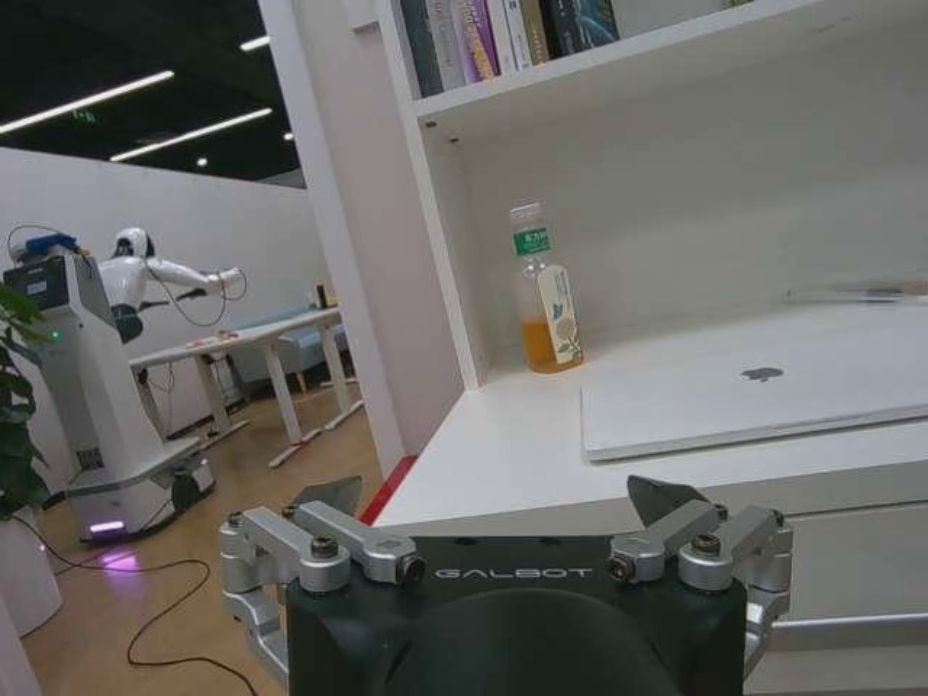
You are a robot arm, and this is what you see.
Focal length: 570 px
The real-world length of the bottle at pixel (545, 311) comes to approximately 19.6cm.
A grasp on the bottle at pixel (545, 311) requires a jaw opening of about 6.4cm.
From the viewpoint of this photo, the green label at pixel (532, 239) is 66.3cm away.
